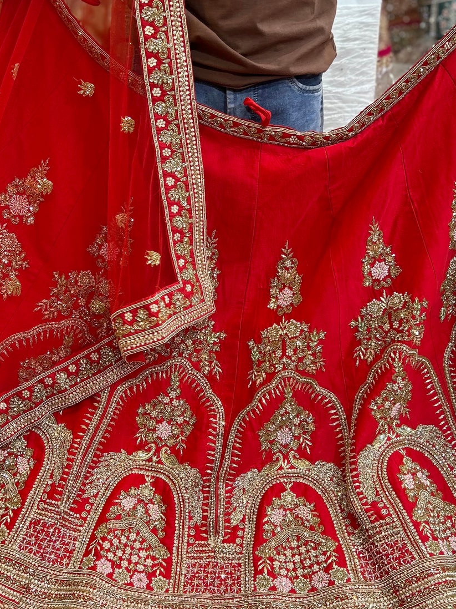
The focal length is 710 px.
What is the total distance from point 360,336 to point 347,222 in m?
0.22

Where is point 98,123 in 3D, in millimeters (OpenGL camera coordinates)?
(-238, 333, -1303)

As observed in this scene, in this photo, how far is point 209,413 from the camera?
130 centimetres

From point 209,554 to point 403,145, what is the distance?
31.9 inches

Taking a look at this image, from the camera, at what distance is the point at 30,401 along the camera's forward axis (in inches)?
50.3

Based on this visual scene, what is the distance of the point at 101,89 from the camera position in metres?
1.29

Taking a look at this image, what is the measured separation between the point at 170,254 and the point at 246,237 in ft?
0.55

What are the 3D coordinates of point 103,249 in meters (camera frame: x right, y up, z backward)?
(-0.23, 0.10, -1.31)

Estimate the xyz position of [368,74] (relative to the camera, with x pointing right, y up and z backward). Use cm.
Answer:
(46, 74, -230)

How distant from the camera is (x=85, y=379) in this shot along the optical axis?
1288 mm

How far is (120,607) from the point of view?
1096mm

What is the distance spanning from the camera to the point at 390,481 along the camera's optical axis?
1248 millimetres

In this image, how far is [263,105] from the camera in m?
1.32

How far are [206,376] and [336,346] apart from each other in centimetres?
25

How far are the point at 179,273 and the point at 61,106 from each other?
0.39 meters

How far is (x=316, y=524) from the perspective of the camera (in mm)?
1217

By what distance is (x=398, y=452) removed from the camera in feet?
4.23

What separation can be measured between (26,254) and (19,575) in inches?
22.1
